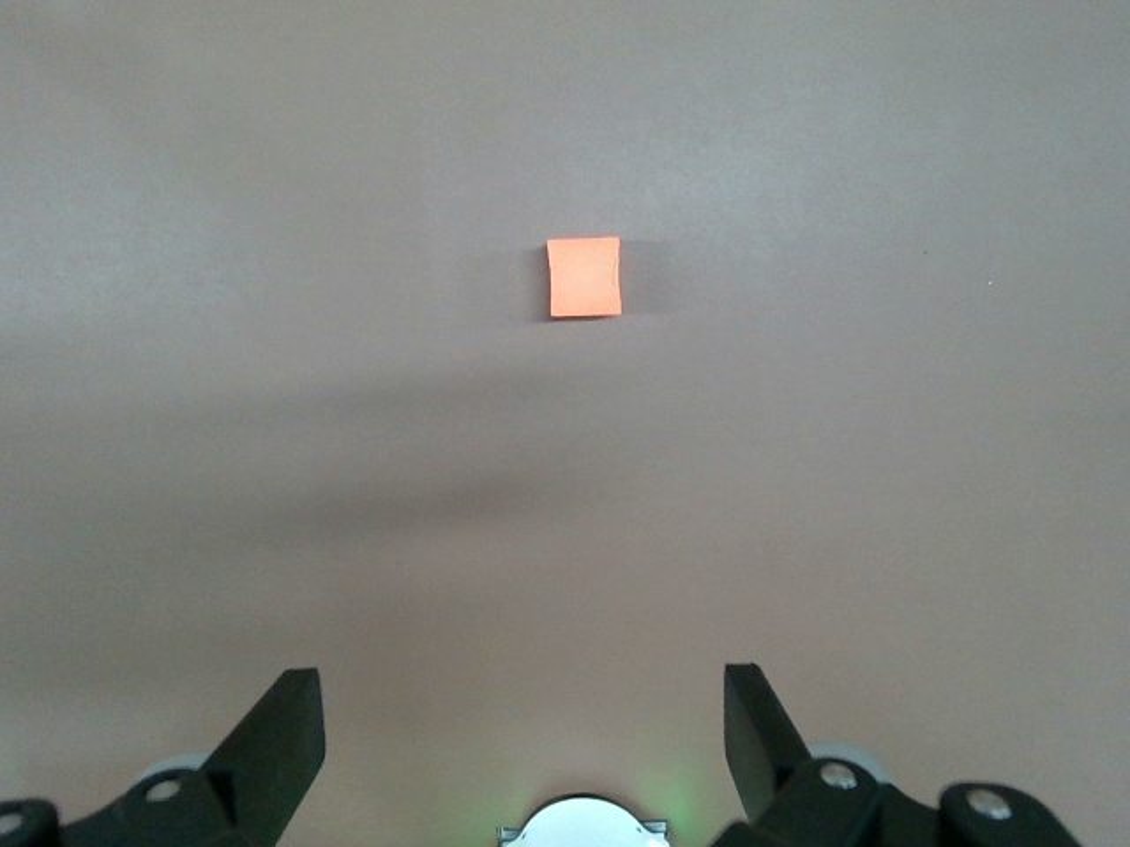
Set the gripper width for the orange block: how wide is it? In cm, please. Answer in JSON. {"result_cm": 5.9}
